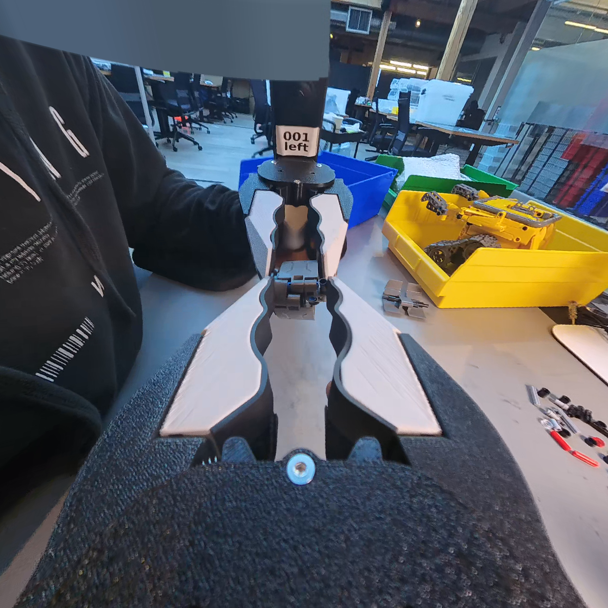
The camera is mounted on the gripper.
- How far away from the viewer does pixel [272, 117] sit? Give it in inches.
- 9 in.
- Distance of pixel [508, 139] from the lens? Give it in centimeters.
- 273 cm.
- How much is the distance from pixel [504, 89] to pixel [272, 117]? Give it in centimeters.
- 678 cm.
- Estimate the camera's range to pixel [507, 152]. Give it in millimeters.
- 4562 mm.
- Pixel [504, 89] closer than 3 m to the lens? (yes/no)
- No.
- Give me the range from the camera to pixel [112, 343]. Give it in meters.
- 0.22 m.
